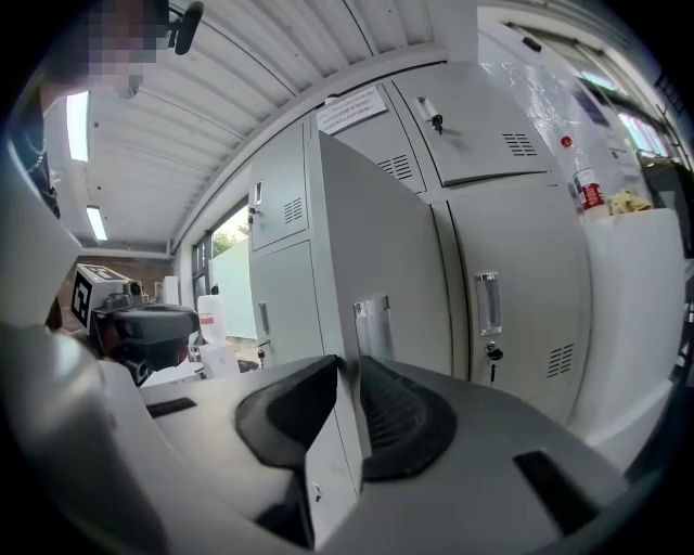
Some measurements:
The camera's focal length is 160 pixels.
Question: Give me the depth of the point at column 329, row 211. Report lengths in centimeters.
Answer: 11 centimeters

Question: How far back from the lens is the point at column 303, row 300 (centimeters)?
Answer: 42 centimeters

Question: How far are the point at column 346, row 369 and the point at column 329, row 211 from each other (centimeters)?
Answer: 11 centimeters

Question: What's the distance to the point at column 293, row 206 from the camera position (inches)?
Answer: 17 inches

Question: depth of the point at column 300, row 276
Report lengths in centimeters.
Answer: 42 centimeters

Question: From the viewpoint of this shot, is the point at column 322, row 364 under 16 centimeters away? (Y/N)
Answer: Y

